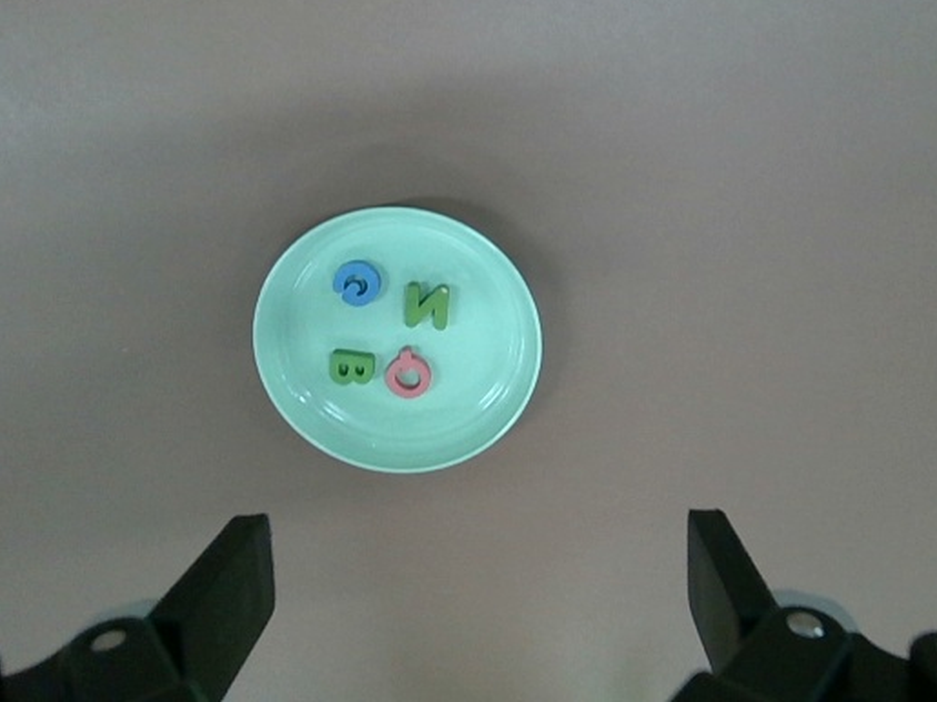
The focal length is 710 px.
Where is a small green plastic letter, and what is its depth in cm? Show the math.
Location: (435, 302)
Edges: (405, 303), (449, 308)
Size in the image = sqrt((449 - 405)^2 + (308 - 303)^2) = 44 px
True size ≈ 3.1 cm
Distance from the camera = focal length * true size / size in the image = 710 * 3.1 / 44 = 50.0 cm
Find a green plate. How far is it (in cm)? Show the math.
Location: (399, 333)
Edges: (253, 340), (541, 340)
Size in the image = 541 - 253 = 288 px
True size ≈ 19.7 cm
Distance from the camera = focal length * true size / size in the image = 710 * 19.7 / 288 = 48.6 cm
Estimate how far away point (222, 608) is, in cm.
12.4
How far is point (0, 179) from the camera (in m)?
0.468
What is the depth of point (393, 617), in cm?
58.2
